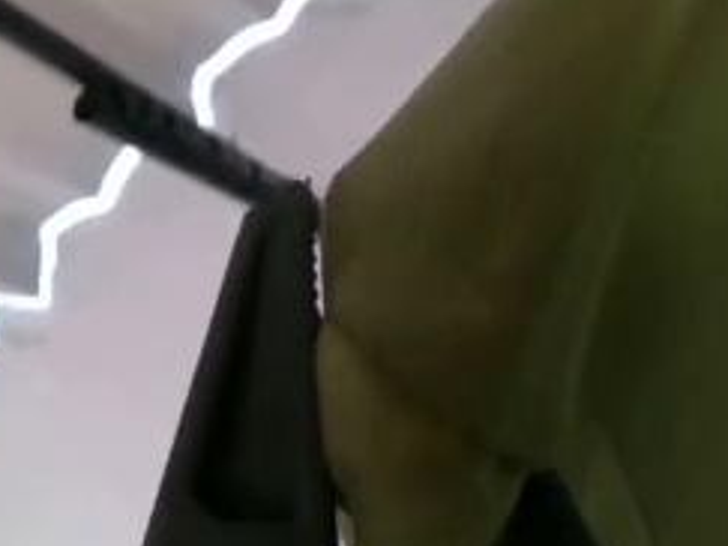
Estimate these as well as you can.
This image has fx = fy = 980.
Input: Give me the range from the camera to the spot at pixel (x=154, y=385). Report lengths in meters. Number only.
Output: 1.469
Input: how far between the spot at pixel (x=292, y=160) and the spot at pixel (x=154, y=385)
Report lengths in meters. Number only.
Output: 0.402
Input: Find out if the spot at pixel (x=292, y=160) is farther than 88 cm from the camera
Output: yes
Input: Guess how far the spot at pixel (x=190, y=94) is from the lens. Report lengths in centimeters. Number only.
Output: 155.8
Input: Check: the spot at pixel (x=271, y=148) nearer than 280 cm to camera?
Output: yes
